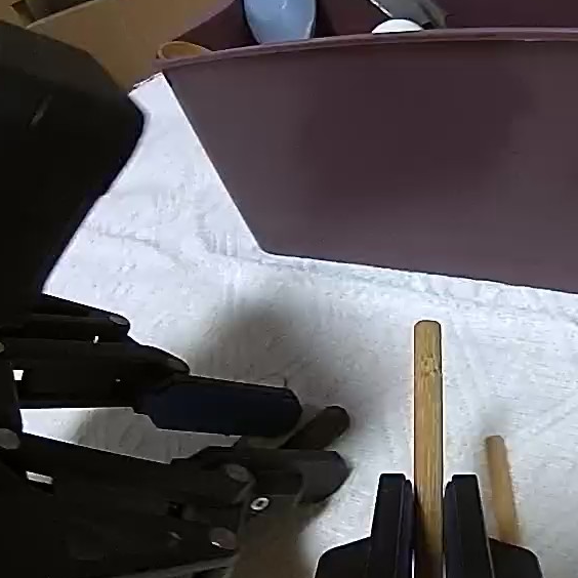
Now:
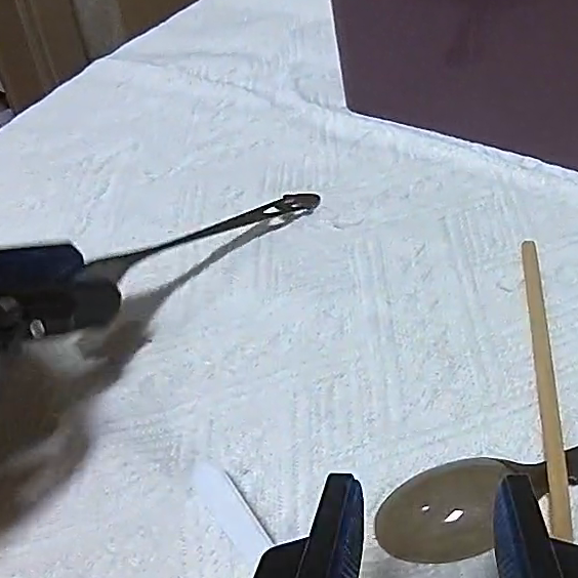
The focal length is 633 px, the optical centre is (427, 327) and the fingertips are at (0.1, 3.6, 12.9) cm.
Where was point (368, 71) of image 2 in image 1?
[263, 205]
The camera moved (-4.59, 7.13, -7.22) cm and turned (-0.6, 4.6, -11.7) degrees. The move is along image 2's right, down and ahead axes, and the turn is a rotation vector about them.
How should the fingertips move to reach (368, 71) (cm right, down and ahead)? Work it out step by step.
Same point in image 1: (263, 205)
Lens distortion: large, but it mostly cancels out here
Corrected for the turn = (263, 205) rotated by (0.6, -4.6, 11.7) degrees = (237, 158)
Disparity in x = 237 - 368 = -131 px
Pixels from centre = 237 - 427 = -190 px
Depth = (focal length * move right - pixels from centre * move ahead) / disparity = (633 * (-4.59) - (-190) * (-7.22)) / (-131) = (-2905.47 - 1371.8) / (-131) = -4277.27 / (-131) = 32.7 cm
Right of the camera ≈ -3.2 cm
Down from the camera ≈ -14.1 cm
Offset = (right, down, depth) - fingertips = (-3.2, -14.1, 32.7) - (0.1, 3.6, 12.9) = (-3.3, -17.7, 19.8) cm
Is that point where the fingertips would close? no
